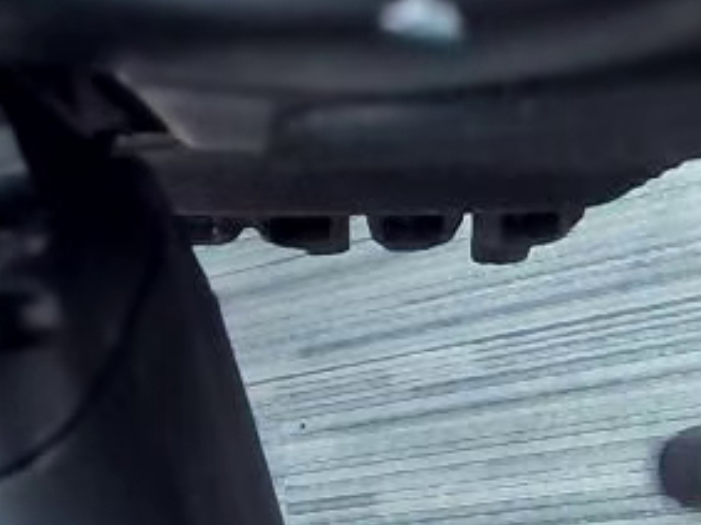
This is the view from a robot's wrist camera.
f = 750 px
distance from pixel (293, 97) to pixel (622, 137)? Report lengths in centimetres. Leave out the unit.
3.0
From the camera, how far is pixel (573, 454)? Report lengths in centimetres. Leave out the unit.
57.0
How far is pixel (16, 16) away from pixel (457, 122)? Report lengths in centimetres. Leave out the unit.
3.4
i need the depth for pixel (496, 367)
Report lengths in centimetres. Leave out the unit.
60.9
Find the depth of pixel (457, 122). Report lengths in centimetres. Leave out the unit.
6.4
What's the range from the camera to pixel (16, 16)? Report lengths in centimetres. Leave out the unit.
4.9
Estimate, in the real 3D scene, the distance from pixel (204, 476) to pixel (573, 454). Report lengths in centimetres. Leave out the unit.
55.8
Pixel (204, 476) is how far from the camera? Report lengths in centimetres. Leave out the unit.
6.0
